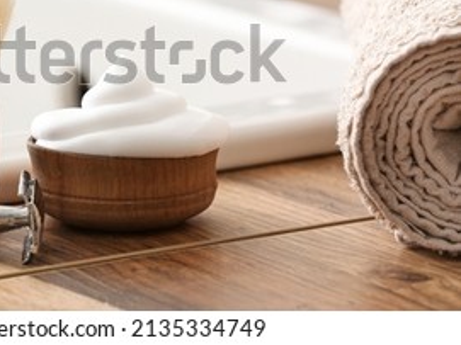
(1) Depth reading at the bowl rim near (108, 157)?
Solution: around 44.8 in
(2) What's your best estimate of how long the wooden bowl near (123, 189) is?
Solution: around 2.9 in
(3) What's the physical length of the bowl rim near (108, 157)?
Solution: around 3.1 in
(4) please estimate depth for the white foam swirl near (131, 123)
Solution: around 45.2 in
